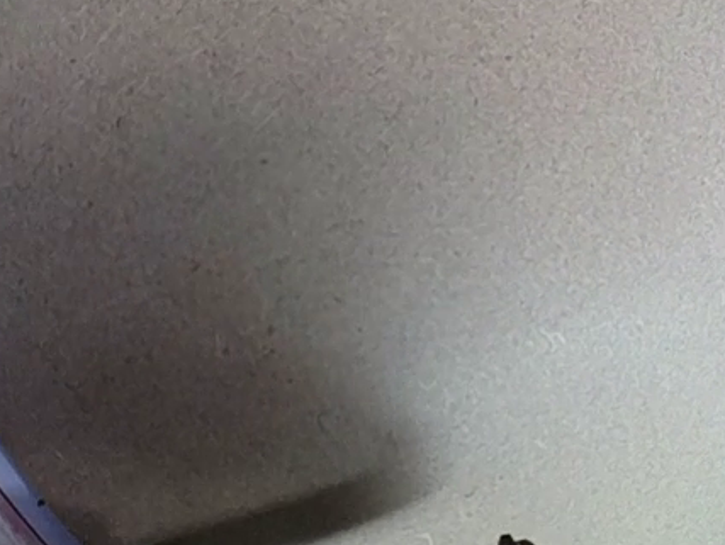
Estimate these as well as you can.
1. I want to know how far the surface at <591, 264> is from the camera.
117 millimeters
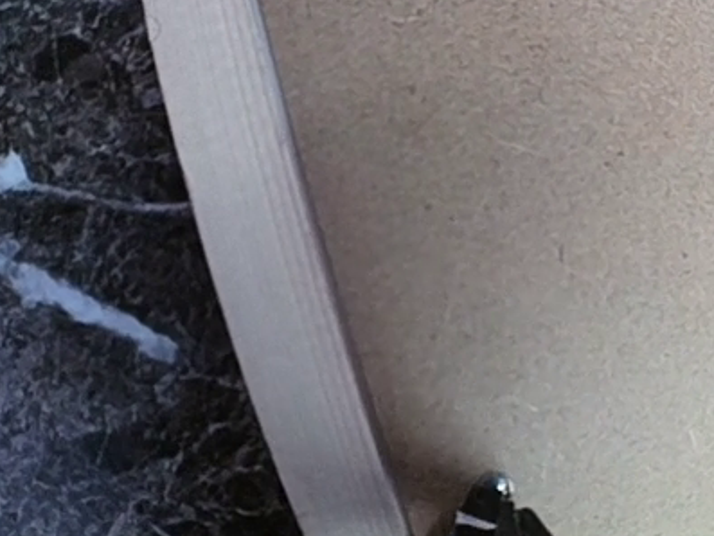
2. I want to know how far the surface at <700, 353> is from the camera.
110 millimeters
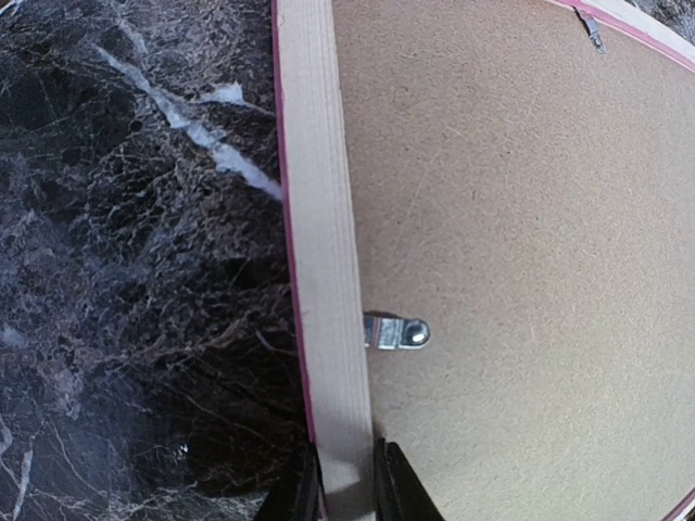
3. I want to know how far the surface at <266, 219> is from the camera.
98 millimeters
